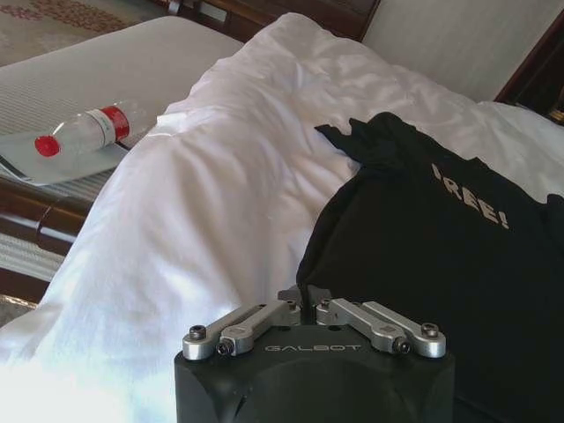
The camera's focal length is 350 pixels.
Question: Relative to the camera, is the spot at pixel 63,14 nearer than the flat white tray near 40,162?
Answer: No.

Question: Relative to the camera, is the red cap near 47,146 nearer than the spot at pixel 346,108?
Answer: Yes.

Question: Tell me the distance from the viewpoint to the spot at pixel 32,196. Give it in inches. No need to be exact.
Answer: That's 13 in.

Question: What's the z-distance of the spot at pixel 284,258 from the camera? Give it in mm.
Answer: I'd say 335 mm.

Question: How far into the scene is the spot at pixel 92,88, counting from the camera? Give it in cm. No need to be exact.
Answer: The depth is 79 cm.

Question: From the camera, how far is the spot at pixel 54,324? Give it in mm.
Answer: Roughly 198 mm.

